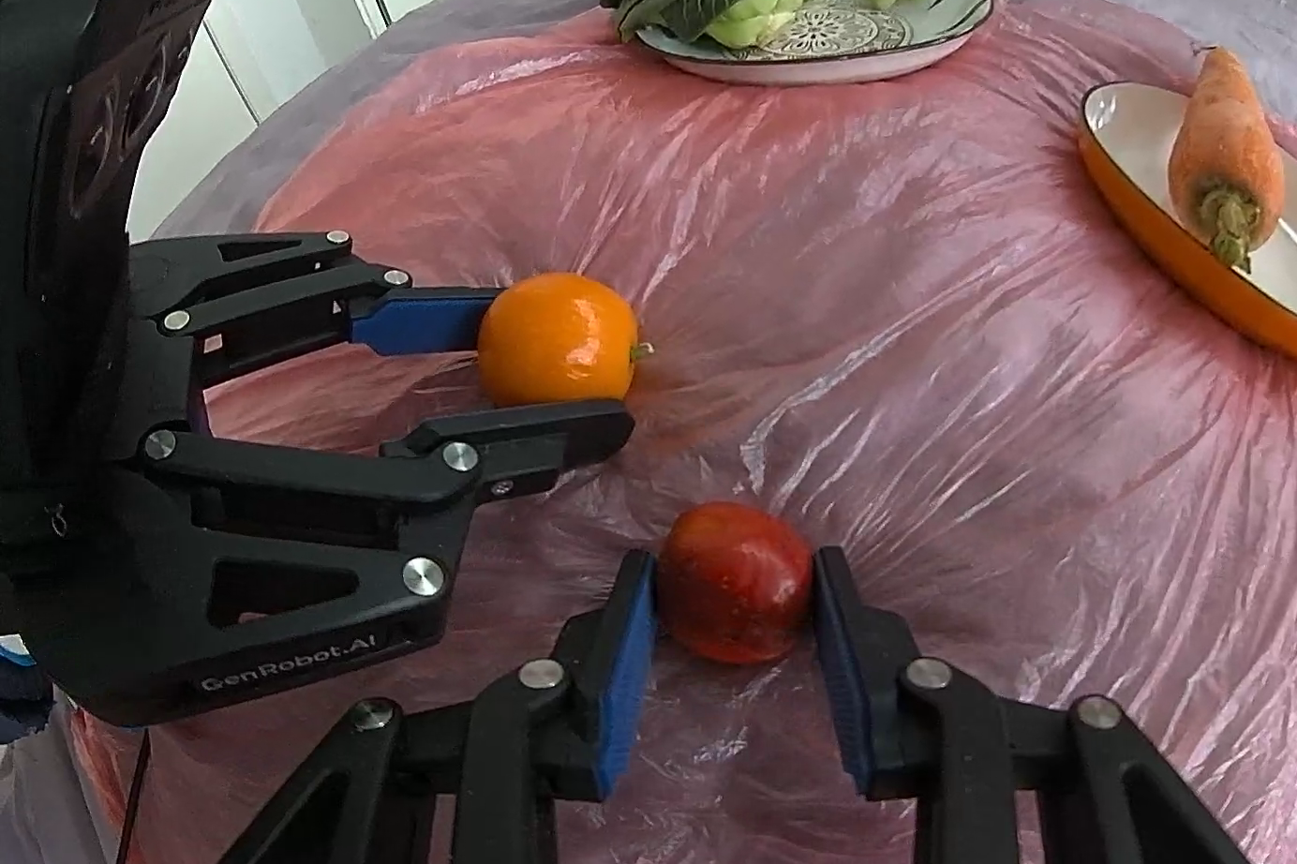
Quick one: is the red fruit @ x=731, y=567 under 0.01 metres wide?
no
So how far away from us is the red fruit @ x=731, y=567 in this picture?
0.101 metres
